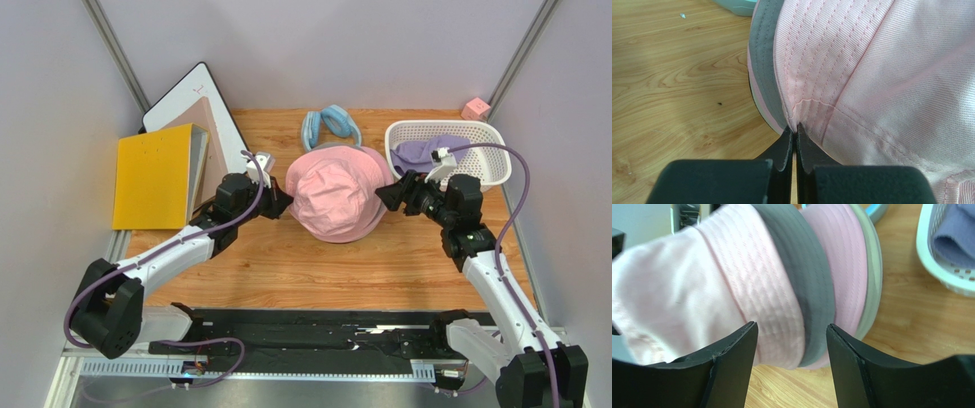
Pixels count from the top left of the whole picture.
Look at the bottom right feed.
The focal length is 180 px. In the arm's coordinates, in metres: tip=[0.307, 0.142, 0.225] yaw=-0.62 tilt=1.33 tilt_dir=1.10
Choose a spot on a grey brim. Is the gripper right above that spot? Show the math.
Grey brim: at (812, 280)
Where the gripper would land: (798, 330)
Gap right in the image ≈ 0.015 m
Gap up in the image ≈ 0.046 m
Image right, in the arm's axes = (cos(yaw), sin(yaw)) = (cos(-0.62), sin(-0.62)) = (0.814, -0.581)
Image up, in the arm's axes = (-sin(yaw), cos(yaw)) = (0.581, 0.814)
Move = gap right · image right + gap up · image up = 0.015 · (0.814, -0.581) + 0.046 · (0.581, 0.814) = (0.039, 0.029) m
Target = tip + move = (0.307, 0.142) + (0.039, 0.029) = (0.346, 0.171) m
Distance to move = √(0.039² + 0.029²) = 0.049 m
Lined up (within 0.02 m)? 0.049 ≥ 0.02, so no
